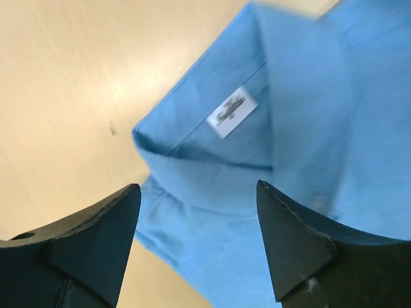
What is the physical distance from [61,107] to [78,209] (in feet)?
0.36

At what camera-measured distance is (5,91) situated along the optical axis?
23.4cm

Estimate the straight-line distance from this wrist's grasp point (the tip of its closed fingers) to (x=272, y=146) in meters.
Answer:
0.07

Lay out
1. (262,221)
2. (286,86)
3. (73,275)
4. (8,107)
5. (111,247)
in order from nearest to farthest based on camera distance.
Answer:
(73,275) → (111,247) → (262,221) → (286,86) → (8,107)

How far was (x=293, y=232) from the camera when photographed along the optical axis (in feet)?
0.29

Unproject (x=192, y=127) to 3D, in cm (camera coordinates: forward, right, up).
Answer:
(19.3, -1.0, 2.2)

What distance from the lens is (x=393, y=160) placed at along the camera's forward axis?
17.6 centimetres

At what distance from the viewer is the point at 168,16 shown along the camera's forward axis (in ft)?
0.59

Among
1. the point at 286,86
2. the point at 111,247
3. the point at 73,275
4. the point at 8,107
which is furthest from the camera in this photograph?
the point at 8,107

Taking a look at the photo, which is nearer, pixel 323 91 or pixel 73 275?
pixel 73 275

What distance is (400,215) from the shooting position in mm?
189

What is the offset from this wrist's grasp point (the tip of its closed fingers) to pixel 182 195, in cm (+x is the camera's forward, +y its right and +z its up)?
(6.2, -1.5, -1.4)

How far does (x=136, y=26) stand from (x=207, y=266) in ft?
0.72

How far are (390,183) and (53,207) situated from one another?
31.9 cm

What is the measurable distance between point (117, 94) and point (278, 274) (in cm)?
17.9

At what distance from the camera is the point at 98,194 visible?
0.26 m

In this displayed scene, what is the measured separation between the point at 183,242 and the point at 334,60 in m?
0.19

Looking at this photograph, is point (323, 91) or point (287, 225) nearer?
point (287, 225)

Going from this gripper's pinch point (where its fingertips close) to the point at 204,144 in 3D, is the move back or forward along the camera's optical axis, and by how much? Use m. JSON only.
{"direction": "forward", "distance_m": 0.049}

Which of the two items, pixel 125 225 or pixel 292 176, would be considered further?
pixel 292 176

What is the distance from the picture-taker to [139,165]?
0.23m

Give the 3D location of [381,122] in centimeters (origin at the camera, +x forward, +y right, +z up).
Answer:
(16.9, 11.8, 2.2)

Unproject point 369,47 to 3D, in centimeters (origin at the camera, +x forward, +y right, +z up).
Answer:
(15.4, 10.0, 6.7)

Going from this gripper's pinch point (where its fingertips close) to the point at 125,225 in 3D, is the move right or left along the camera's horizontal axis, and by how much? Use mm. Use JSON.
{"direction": "left", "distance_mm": 34}

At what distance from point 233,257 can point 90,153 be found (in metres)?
0.17

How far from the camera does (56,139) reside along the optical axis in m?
0.24

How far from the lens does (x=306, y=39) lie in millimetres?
154
